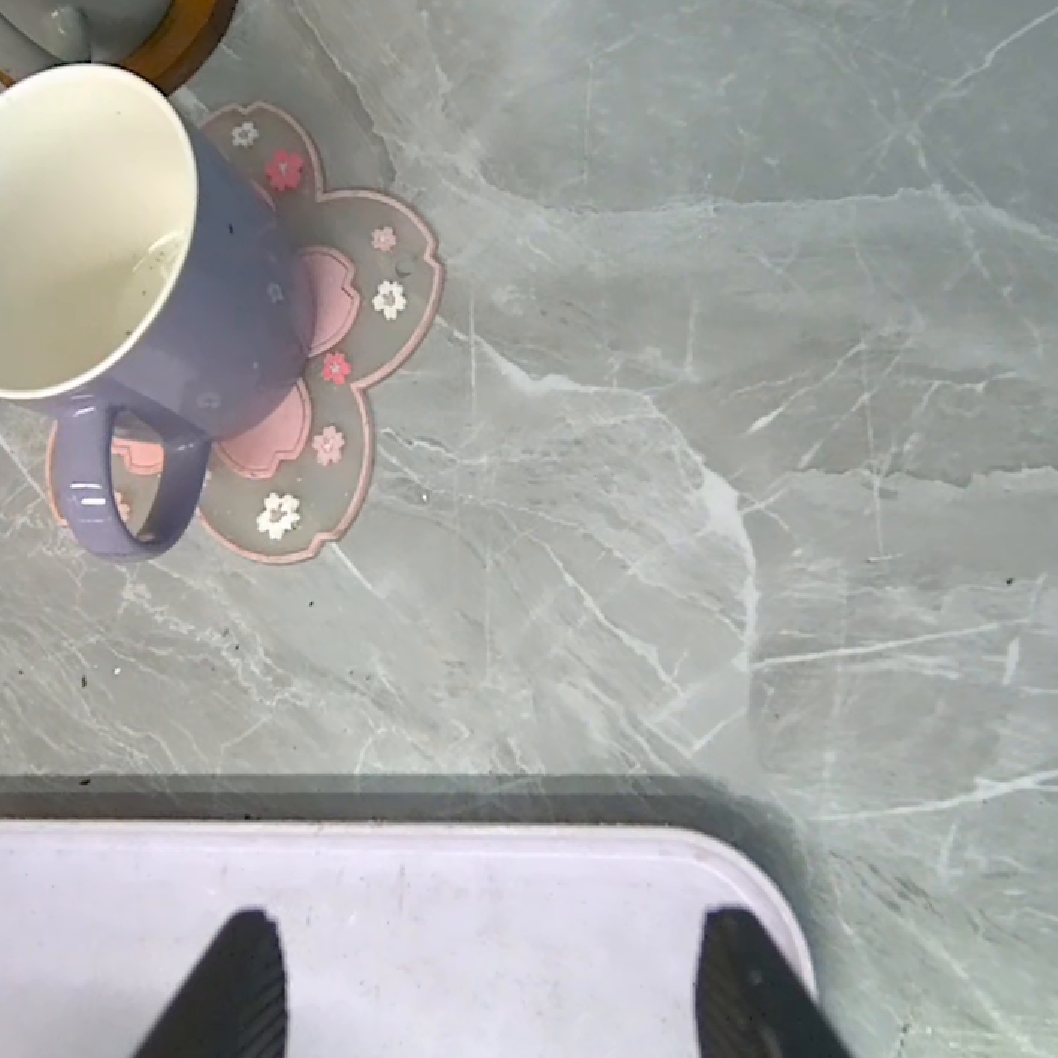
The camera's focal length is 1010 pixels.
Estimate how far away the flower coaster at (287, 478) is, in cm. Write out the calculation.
Real size ≈ 12.7 cm
Edge pixels: (319, 157), (319, 553)
Apparent size = 553 - 157 = 396 px
Distance from the camera = focal length × real size / apparent size = 1010 × 12.7 / 396 = 32.4 cm
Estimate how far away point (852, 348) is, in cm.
29.2
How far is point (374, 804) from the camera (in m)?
0.297
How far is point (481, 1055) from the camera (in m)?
0.272
